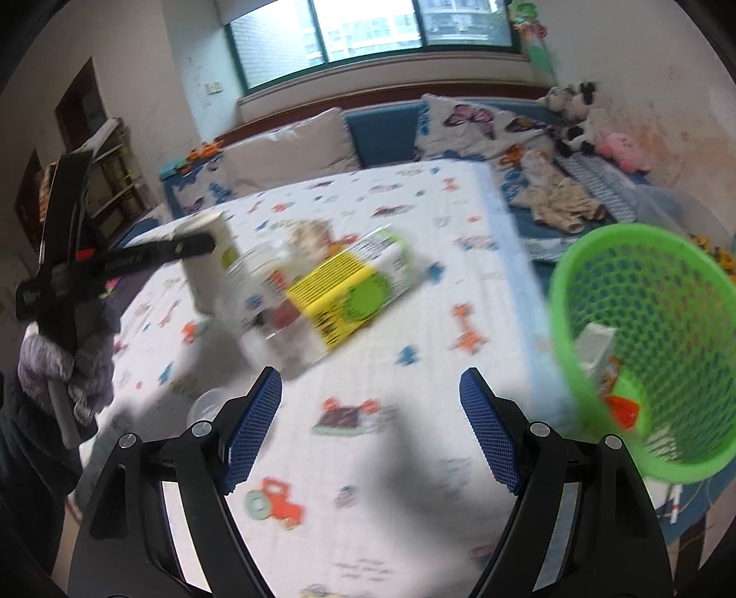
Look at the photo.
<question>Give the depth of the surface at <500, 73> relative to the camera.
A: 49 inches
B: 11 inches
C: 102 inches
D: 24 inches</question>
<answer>A</answer>
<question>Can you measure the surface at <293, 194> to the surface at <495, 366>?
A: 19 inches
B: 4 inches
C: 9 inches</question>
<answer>A</answer>
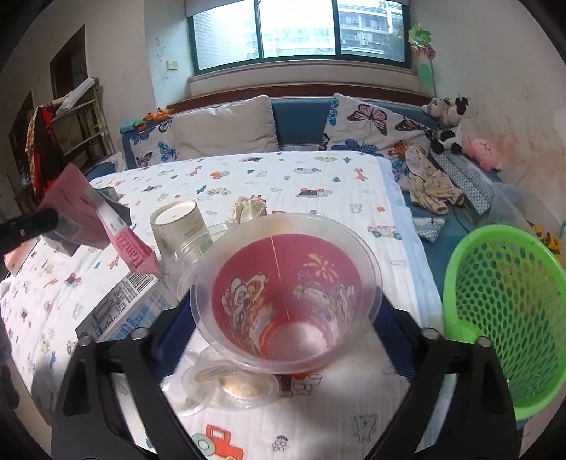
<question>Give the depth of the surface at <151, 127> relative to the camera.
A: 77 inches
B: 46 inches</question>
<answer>B</answer>
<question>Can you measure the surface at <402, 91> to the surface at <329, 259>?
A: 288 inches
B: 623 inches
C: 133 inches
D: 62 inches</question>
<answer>D</answer>
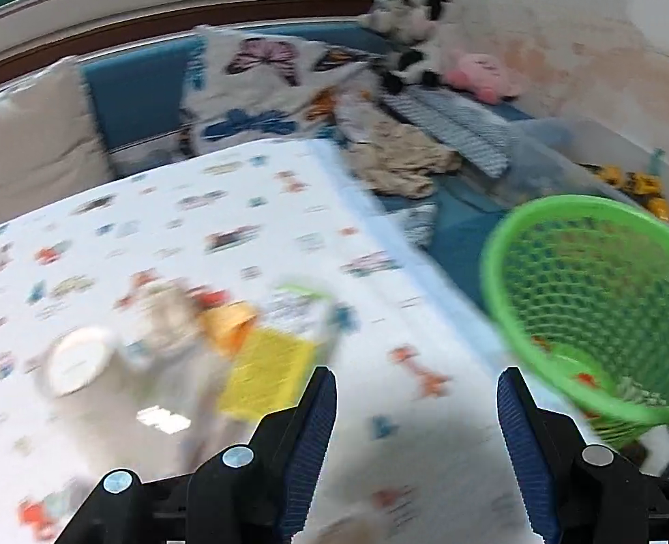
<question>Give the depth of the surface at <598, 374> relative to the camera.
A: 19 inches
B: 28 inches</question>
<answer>A</answer>
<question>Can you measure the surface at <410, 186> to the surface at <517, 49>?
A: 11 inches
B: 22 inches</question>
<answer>B</answer>
